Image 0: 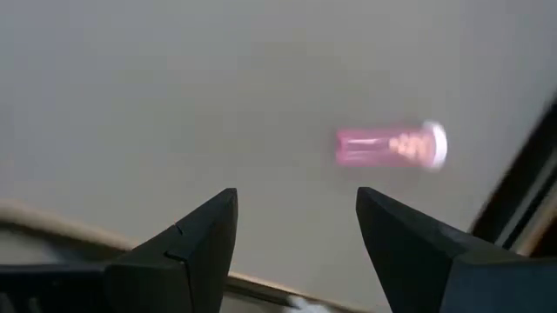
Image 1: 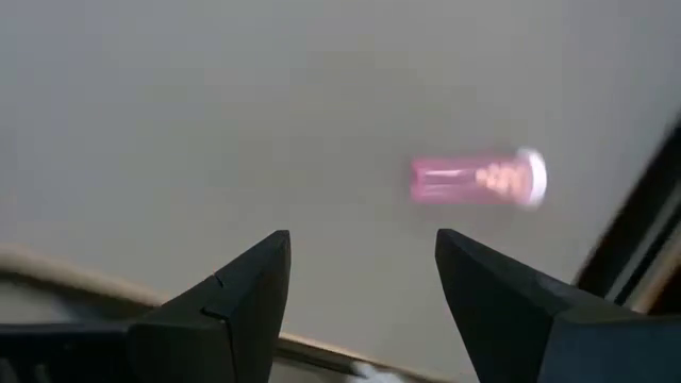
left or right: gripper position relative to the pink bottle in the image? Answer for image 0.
left
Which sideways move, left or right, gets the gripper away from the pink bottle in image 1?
left
